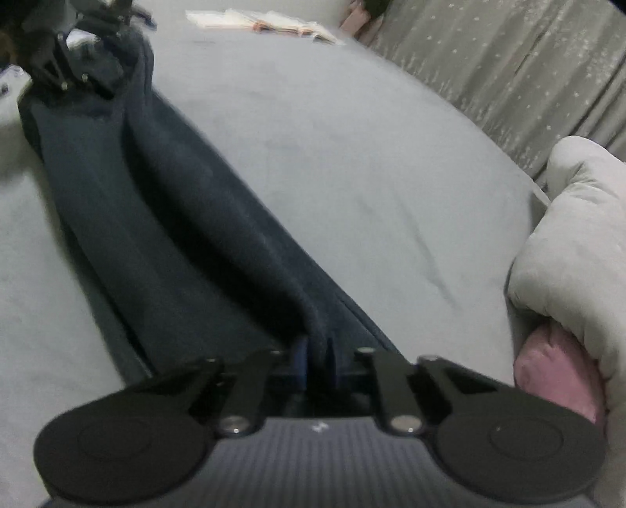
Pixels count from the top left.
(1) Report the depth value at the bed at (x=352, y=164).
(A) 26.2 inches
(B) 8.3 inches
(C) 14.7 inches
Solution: (C) 14.7 inches
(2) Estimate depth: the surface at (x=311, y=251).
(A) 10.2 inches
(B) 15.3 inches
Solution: (A) 10.2 inches
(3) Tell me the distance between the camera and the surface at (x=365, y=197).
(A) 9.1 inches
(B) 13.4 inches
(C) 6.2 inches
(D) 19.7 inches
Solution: (B) 13.4 inches
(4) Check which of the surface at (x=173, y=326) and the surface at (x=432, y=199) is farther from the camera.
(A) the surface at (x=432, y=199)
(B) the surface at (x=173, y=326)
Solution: (A) the surface at (x=432, y=199)
